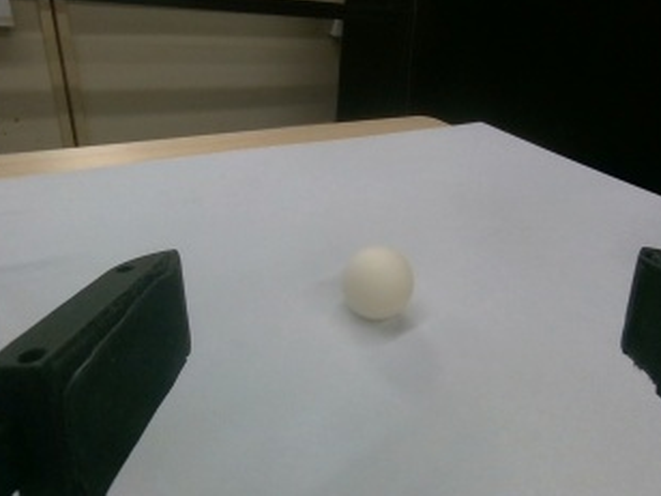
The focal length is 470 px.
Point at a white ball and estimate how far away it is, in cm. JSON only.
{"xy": [378, 280], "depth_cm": 24.3}
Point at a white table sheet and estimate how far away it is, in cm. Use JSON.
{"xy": [483, 398], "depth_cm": 22.6}
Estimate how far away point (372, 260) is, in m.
0.25
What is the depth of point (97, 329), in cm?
6.1
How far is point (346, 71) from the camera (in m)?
1.47
